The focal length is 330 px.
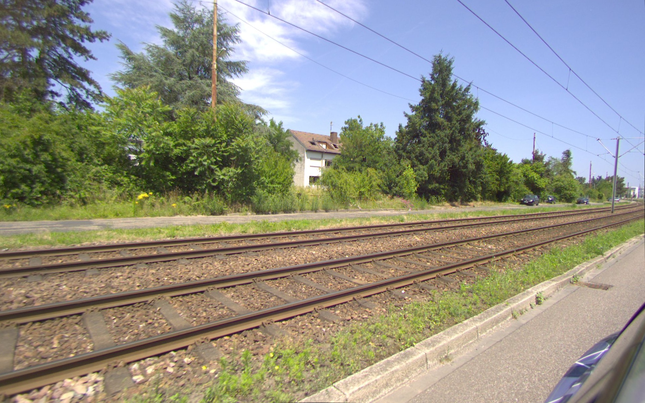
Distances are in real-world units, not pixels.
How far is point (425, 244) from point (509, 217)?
1487 cm

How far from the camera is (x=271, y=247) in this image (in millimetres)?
7807

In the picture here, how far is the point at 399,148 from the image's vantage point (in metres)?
34.5

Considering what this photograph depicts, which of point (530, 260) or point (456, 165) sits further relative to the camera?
point (456, 165)

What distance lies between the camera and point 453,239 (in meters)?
10.5

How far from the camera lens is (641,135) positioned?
31.9m

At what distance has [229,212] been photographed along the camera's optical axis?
1689cm

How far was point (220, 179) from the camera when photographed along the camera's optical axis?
16.2 metres

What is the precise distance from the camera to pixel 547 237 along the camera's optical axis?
473 inches

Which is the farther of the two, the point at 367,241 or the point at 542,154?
the point at 542,154

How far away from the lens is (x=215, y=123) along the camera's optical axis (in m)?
17.1

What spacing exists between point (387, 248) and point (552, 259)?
137 inches

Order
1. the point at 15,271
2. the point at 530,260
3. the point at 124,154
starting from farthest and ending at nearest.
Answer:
the point at 124,154, the point at 530,260, the point at 15,271

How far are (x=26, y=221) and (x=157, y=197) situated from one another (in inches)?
201

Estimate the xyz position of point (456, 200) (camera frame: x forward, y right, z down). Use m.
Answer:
(35.23, 14.63, 0.30)

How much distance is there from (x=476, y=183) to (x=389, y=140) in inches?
481

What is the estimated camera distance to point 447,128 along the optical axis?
110 ft

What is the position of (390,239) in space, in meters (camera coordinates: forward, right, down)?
(9.73, 2.10, 1.16)

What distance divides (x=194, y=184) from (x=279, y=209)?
15.5 ft

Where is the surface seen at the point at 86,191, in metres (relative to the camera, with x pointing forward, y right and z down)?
(14.36, -9.99, -0.25)

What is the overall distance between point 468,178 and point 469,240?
96.8 ft

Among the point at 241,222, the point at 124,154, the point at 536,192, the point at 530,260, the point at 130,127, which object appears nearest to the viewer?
the point at 530,260

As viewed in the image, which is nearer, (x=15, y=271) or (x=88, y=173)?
(x=15, y=271)
